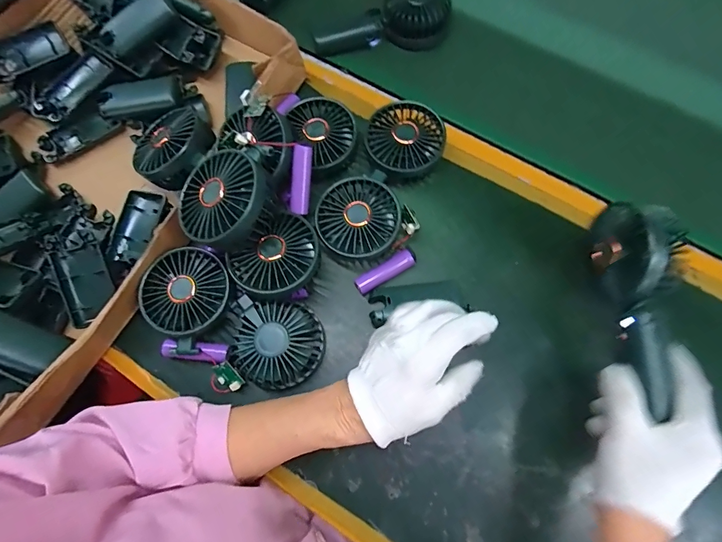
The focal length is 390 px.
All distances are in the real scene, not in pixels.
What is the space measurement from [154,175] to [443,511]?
43.1 cm

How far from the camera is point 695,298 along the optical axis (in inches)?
15.76

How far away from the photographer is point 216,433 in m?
0.329

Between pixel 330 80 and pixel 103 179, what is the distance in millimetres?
310

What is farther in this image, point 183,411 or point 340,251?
point 340,251

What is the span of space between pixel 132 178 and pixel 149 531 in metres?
0.409

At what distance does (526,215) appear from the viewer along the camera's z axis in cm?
43.6

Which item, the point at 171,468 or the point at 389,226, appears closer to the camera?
the point at 171,468

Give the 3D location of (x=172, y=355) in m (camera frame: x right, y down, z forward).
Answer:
(-0.186, 0.083, 0.383)

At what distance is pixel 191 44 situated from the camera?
1.478 ft

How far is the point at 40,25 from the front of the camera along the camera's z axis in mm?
443

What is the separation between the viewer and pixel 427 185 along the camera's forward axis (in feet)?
1.453

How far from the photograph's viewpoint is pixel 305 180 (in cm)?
38.2

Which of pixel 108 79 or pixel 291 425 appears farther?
pixel 108 79

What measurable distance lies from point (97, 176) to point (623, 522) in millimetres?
617

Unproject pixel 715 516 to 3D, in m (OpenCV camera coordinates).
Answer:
(0.329, 0.228, 0.359)

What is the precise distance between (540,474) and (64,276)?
0.498 m

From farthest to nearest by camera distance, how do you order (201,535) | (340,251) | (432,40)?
1. (432,40)
2. (340,251)
3. (201,535)

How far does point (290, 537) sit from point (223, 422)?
0.106m

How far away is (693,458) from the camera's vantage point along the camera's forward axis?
265mm

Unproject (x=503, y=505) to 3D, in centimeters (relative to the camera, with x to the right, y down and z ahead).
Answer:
(13.2, 21.7, 35.9)

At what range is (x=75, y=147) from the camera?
45.6 cm

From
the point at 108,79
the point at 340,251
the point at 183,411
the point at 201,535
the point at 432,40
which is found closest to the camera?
the point at 201,535
